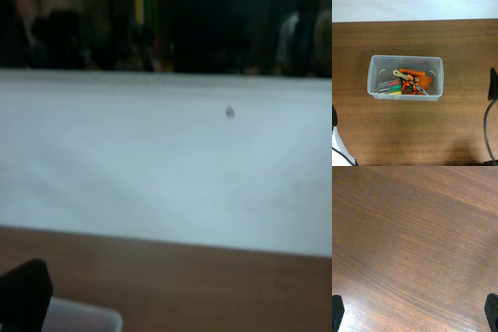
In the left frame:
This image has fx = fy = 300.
Gripper needs to face the container at pixel (x=85, y=316). What's the shift across and up/down?
Answer:
Left by 16.3 cm; down by 32.1 cm.
